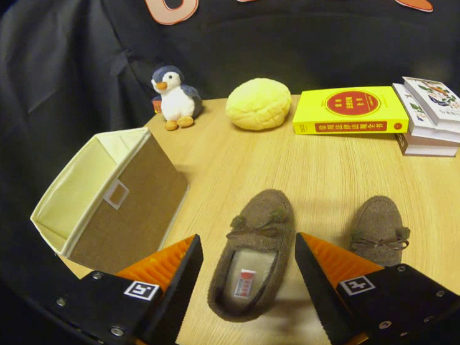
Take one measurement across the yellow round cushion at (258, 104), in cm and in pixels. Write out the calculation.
Actual span ≈ 15.7 cm
Edges: (226, 104), (291, 104)
Span in pixels = 291 - 226 = 65 px
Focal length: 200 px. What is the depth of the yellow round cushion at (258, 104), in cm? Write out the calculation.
Depth = focal length * actual span / span in pixels = 200 * 15.7 / 65 = 48.3 cm
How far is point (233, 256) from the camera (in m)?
0.208
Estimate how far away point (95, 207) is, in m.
0.188
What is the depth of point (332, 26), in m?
0.452
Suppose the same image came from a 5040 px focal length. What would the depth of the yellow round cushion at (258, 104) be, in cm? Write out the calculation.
Depth = focal length * actual span / span in pixels = 5040 * 15.7 / 65 = 1217.4 cm
